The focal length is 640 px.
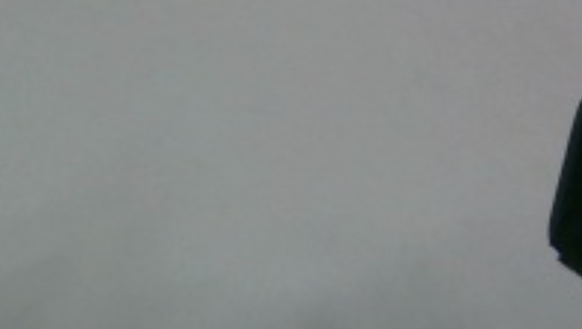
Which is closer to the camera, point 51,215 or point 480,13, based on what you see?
point 51,215

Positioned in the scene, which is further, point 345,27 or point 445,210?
point 345,27

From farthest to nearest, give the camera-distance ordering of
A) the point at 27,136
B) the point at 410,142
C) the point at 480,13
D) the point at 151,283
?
the point at 480,13 → the point at 410,142 → the point at 27,136 → the point at 151,283

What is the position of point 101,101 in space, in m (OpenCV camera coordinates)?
(-0.069, -0.023, 0.223)

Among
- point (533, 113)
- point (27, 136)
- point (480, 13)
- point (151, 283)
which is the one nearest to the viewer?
point (151, 283)

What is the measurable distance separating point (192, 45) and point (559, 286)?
0.149m

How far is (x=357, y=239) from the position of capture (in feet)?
0.656

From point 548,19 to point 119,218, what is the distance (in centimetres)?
21.3

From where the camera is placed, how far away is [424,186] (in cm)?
21.8

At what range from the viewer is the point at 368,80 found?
0.826 feet

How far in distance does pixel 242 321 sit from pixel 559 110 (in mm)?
151

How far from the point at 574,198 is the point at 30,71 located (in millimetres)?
194

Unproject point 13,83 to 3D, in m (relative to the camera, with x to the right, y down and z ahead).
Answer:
(-0.103, -0.029, 0.223)

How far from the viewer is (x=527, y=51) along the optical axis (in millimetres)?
279

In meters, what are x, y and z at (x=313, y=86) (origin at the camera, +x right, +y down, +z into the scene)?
(0.007, -0.030, 0.244)

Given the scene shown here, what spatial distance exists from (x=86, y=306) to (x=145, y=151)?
0.193 feet

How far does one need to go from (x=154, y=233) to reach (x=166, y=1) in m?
0.123

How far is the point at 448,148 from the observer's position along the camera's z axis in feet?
0.763

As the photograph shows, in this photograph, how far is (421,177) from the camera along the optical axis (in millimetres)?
221

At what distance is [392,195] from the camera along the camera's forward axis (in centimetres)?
21.4

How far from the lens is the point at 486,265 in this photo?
201mm

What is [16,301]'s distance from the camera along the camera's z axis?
16.7cm

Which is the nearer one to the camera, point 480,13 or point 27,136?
point 27,136
